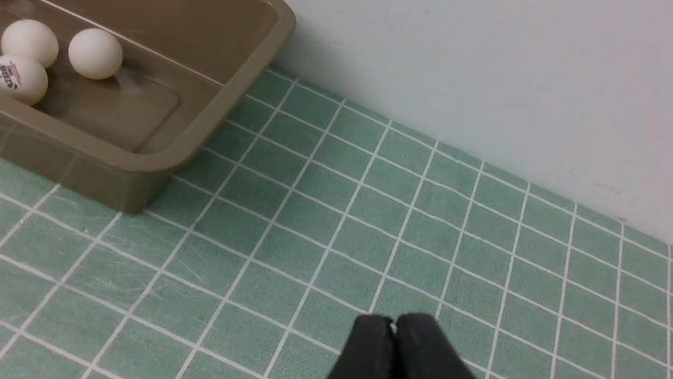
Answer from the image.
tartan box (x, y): not visible
